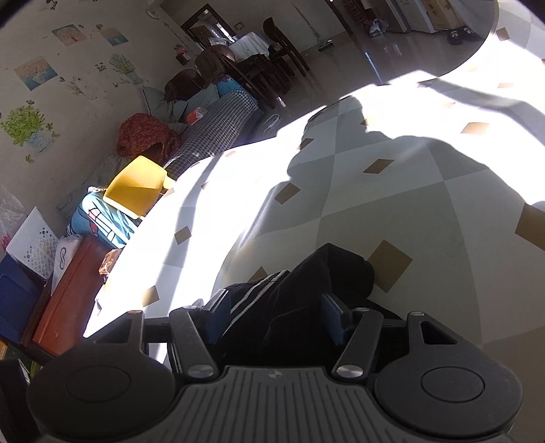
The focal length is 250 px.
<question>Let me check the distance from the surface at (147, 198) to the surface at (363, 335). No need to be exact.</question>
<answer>About 93 centimeters</answer>
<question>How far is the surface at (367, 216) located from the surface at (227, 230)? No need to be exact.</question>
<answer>About 36 centimeters</answer>
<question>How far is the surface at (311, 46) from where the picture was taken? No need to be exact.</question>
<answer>About 350 centimeters</answer>
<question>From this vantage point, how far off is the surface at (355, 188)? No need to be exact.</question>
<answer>About 35 centimeters</answer>
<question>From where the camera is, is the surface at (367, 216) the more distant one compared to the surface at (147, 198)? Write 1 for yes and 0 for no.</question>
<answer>0</answer>
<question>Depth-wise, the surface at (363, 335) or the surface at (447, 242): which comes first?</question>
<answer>The surface at (363, 335)</answer>
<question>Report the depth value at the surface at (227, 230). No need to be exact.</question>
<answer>About 58 centimeters</answer>
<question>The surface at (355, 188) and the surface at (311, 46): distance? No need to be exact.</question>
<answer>About 456 centimeters</answer>
